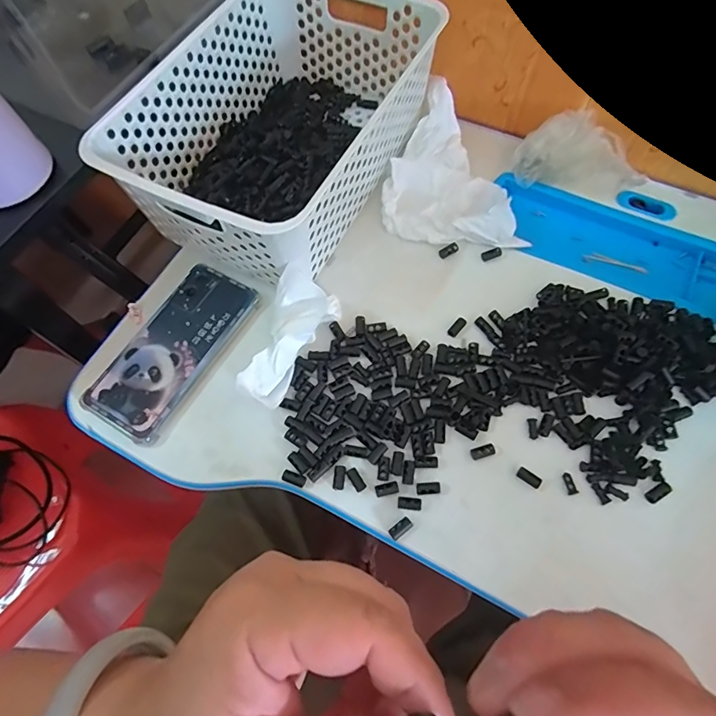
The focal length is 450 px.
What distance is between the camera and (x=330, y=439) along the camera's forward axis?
1.209ft

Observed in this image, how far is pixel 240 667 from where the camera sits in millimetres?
132

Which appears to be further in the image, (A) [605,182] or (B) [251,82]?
(B) [251,82]

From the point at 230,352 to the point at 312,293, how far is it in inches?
3.84

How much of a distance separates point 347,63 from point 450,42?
12.2cm

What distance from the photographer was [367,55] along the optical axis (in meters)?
0.52

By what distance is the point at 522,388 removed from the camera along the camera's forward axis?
382 millimetres

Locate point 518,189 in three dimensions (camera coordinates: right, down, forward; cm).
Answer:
(17.3, -18.2, 48.9)

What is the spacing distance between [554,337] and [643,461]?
0.390 ft

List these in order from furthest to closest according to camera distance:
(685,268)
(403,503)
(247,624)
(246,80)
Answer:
(246,80)
(685,268)
(403,503)
(247,624)

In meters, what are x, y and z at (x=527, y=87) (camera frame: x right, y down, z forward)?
(0.179, -0.286, 0.481)

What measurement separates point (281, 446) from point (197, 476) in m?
0.07

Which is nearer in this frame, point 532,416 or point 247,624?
point 247,624

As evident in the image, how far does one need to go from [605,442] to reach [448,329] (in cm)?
15.7

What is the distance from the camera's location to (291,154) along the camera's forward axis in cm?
45.6

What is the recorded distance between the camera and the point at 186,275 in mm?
439

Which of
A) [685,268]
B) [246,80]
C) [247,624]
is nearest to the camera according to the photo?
[247,624]

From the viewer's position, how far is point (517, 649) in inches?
5.01

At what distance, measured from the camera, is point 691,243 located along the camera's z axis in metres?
0.47

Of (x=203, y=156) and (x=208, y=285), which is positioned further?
(x=203, y=156)

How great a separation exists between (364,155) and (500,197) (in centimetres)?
15.4

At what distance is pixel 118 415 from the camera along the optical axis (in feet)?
1.24

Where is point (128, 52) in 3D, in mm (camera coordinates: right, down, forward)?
(-220, -293, 437)
